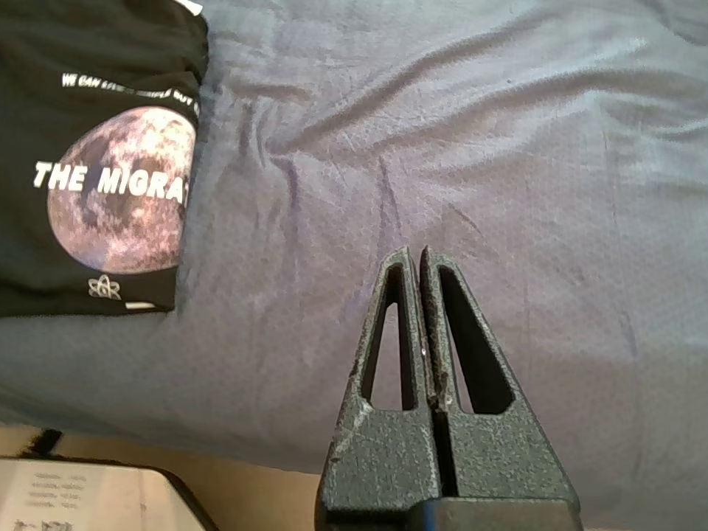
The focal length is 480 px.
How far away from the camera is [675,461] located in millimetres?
323

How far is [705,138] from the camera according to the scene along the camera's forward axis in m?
0.447

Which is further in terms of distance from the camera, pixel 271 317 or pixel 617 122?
pixel 617 122

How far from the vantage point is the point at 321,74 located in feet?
1.510

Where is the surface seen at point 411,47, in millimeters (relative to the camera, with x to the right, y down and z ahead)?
(59, -226, 488)

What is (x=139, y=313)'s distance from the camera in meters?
0.342

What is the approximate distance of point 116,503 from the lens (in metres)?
0.573

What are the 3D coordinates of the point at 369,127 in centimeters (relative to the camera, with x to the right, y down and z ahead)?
(1.4, -12.4, 42.7)

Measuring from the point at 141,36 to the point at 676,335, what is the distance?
1.648 ft

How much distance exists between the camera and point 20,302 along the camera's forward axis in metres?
0.336

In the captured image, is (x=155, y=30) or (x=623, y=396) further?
(x=155, y=30)

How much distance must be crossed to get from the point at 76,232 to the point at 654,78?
565mm

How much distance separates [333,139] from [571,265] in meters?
0.226

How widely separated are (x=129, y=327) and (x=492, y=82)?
0.395 m

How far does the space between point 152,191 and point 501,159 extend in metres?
0.288

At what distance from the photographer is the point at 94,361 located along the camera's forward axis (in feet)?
1.137

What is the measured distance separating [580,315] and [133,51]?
421 mm

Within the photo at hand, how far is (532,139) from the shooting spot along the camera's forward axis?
42.7 centimetres

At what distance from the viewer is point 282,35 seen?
1.592 ft

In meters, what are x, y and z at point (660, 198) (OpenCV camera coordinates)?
(0.270, -0.059, 0.402)

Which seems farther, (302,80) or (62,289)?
(302,80)
